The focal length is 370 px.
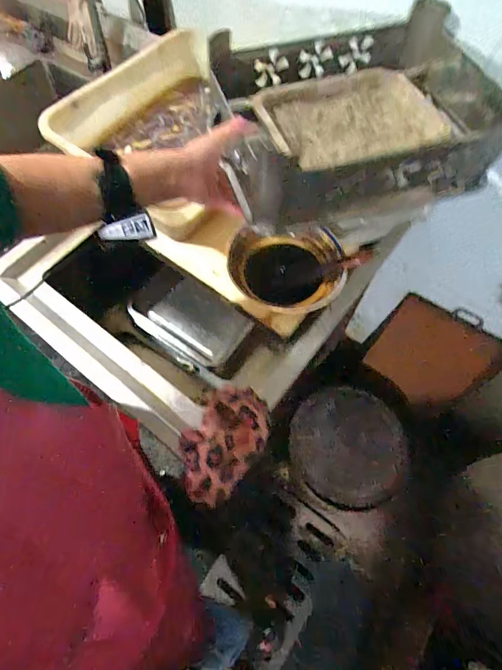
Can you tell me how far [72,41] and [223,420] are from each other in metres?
1.218

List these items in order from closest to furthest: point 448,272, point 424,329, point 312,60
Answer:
1. point 312,60
2. point 448,272
3. point 424,329

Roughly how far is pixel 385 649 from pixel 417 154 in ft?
4.270

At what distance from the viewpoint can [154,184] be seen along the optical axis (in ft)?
1.489

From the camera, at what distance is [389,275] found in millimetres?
1112

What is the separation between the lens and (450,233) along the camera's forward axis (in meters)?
0.927

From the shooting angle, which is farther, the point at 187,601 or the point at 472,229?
the point at 187,601

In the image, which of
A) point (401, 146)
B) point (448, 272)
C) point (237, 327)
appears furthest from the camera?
point (448, 272)

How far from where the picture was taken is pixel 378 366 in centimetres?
129.4

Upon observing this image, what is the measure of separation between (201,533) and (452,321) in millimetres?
1035

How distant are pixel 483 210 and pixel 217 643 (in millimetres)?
1331

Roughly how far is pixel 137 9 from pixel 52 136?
535mm

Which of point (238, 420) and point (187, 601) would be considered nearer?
point (238, 420)

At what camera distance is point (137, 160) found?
1.432 ft

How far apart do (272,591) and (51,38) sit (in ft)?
6.065

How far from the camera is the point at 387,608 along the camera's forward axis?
1158 millimetres

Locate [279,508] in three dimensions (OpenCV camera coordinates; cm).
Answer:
(8.8, 58.4, 127.9)

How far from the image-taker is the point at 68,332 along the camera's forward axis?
64.7 cm

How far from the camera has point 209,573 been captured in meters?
1.207

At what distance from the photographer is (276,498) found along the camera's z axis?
1.289 meters

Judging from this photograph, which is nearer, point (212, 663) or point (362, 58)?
point (362, 58)

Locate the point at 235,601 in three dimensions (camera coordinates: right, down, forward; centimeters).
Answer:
(-5.6, 81.7, 115.7)

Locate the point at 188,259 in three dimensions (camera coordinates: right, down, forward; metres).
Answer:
(-0.122, -0.142, 0.694)
